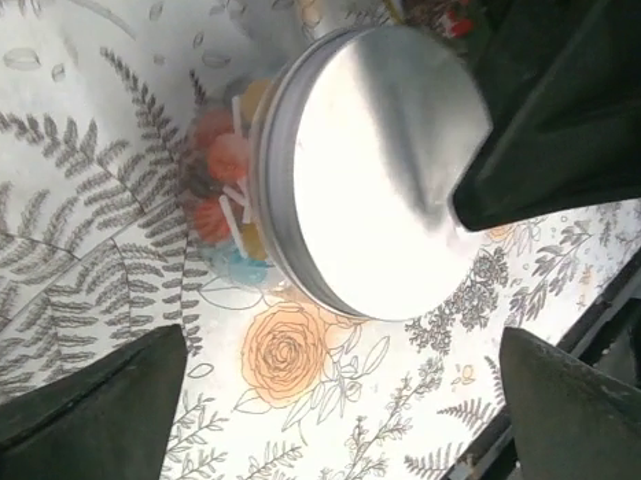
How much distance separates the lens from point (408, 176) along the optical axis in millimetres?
166

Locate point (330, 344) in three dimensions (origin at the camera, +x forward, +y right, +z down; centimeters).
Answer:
(24.0, 0.4, 4.3)

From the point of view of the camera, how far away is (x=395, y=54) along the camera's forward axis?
0.164 m

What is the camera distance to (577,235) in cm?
36.0

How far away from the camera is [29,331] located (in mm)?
171

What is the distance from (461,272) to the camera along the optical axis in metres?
0.183

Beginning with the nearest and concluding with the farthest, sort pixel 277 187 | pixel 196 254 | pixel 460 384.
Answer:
pixel 277 187 < pixel 196 254 < pixel 460 384

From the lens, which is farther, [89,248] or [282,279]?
[282,279]

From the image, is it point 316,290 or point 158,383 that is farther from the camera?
point 316,290

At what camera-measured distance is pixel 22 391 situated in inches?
6.69

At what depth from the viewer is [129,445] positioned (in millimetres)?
112

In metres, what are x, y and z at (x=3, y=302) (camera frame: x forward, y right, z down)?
(0.166, -0.087, 0.017)

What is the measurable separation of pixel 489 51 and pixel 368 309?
0.105 m

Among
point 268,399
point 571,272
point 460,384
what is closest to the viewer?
point 268,399

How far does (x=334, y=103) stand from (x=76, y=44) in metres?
0.080

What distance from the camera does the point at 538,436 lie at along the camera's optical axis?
0.116m

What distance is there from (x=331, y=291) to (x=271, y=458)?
0.103 metres

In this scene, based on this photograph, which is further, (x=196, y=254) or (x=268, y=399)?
(x=268, y=399)

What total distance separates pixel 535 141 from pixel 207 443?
148 mm

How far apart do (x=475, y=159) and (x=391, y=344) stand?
0.395ft

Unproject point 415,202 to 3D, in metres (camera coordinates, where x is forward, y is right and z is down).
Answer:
(0.168, 0.027, -0.011)

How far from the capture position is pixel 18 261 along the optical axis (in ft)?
0.551

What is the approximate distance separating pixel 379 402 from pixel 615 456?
183 mm
